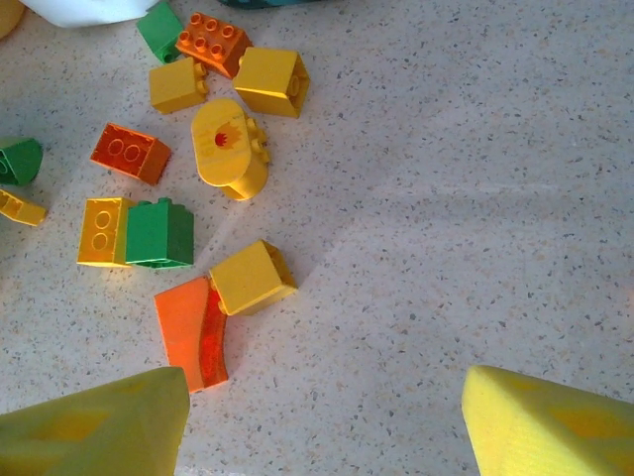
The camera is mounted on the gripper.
Is the yellow block at pixel (250,278) more than 2 cm in width? Write 1 for yes and 0 for no.
Answer: 1
Looking at this photo, what's the depth of the orange-red slope at pixel (190,332)? A rough figure will do.
Answer: 23 cm.
Using depth, how far is the yellow block at pixel (250,278) from the orange-red slope at pixel (190,332)? A rough figure will do.
Answer: 5 cm.
